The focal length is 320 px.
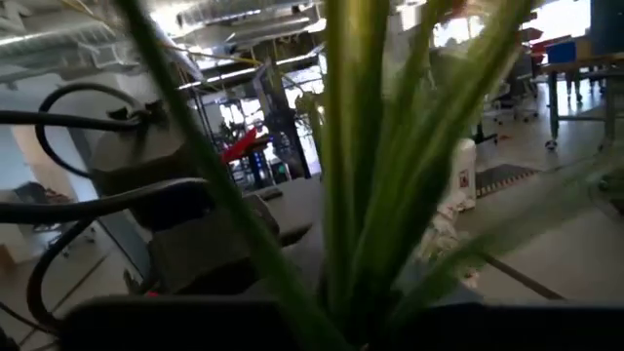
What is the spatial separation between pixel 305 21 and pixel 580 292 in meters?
4.83

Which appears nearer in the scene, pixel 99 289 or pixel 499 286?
pixel 499 286

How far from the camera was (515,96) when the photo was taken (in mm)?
5246

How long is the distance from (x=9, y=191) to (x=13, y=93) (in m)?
1.33

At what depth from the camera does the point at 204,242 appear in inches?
6.92

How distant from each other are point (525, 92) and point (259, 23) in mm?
4432

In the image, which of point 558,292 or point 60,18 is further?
point 60,18

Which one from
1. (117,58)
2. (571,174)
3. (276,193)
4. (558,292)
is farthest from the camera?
(117,58)

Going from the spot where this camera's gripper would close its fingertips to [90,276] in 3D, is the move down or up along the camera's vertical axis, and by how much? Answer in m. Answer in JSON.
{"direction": "down", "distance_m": 1.108}

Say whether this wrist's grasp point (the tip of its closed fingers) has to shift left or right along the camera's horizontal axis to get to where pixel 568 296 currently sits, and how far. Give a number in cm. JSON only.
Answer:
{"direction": "right", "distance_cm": 138.2}

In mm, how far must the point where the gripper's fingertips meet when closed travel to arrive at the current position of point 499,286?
2231

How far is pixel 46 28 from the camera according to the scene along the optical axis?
367.6 cm

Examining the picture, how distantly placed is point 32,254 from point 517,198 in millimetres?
6063

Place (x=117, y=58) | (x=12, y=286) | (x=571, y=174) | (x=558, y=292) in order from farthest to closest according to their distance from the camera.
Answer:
(x=117, y=58)
(x=12, y=286)
(x=571, y=174)
(x=558, y=292)

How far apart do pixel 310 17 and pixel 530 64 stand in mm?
3611

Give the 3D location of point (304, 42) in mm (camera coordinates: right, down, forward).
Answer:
(-158, -2109, 4971)

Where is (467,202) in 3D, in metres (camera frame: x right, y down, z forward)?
(1.385, 0.235, 2.857)

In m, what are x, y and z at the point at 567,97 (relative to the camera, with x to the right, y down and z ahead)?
(3.136, -0.982, 3.872)

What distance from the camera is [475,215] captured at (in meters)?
2.73

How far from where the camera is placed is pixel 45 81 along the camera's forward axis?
4430 millimetres

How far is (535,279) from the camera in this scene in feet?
6.22

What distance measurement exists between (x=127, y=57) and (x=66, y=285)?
128.83 inches

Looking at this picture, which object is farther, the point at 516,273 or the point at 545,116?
the point at 545,116

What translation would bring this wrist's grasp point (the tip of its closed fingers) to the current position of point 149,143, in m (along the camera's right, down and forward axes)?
(-0.117, -0.040, 0.095)

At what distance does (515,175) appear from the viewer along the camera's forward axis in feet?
10.71

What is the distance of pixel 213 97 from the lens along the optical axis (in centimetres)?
494.2

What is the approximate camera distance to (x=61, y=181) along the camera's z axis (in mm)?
4680
